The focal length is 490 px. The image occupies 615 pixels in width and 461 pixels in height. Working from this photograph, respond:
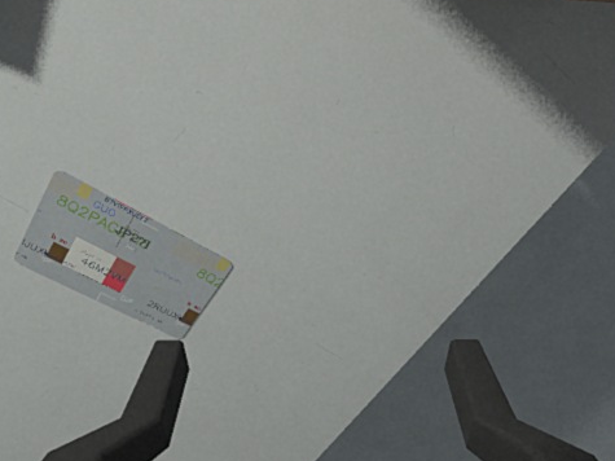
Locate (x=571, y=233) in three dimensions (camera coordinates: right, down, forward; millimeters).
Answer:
(508, 6, 941)

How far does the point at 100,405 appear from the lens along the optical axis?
0.872ft

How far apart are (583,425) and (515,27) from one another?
50.81 inches

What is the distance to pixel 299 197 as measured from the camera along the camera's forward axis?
213 millimetres

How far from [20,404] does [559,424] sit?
49.50 inches

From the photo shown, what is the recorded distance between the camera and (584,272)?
98.3 centimetres

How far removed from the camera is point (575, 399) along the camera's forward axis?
114.9 cm

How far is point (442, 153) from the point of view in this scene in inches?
8.13

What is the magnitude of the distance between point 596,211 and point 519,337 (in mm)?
310

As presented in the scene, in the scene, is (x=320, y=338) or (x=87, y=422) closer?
(x=320, y=338)

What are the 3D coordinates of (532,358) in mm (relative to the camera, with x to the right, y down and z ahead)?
(499, 283, 1084)

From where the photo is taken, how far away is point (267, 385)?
263 mm

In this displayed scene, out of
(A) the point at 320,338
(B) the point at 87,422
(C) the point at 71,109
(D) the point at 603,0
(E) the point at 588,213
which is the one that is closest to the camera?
(D) the point at 603,0

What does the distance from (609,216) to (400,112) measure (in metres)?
0.904

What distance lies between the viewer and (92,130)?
196 mm

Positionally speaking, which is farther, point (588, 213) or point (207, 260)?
point (588, 213)

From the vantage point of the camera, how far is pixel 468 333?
1044mm
